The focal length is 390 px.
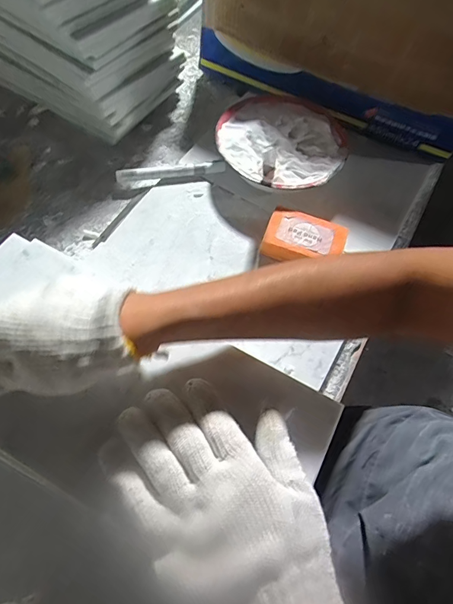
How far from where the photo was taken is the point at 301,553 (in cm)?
22.6

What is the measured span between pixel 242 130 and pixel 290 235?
15.9 centimetres

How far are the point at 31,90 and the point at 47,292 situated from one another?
18.67 inches

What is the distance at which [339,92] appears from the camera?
0.556 m

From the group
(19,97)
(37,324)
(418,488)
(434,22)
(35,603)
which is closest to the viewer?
(37,324)

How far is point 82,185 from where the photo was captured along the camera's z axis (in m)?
0.529

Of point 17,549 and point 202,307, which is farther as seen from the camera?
point 17,549

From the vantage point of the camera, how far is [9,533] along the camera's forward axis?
1.119ft

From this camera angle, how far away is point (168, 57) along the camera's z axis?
54.2cm

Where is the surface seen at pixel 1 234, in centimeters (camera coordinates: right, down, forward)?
(-27.6, -8.3, 47.9)

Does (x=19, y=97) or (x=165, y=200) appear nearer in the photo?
(x=165, y=200)

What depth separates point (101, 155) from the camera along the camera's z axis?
0.556 metres

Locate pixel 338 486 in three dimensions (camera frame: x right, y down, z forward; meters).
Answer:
(0.138, 0.226, 0.479)

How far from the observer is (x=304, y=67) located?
0.554 m

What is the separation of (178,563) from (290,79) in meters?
0.609

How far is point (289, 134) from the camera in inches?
20.16

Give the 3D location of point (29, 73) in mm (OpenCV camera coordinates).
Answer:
(-278, -322, 552)

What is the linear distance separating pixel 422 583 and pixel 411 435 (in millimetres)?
173

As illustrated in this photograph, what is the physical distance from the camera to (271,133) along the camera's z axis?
0.505m

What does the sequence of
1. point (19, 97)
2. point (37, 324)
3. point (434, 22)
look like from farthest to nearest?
1. point (19, 97)
2. point (434, 22)
3. point (37, 324)

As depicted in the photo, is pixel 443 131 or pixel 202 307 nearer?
pixel 202 307

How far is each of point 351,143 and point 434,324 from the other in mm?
423

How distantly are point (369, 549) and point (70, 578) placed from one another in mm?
278
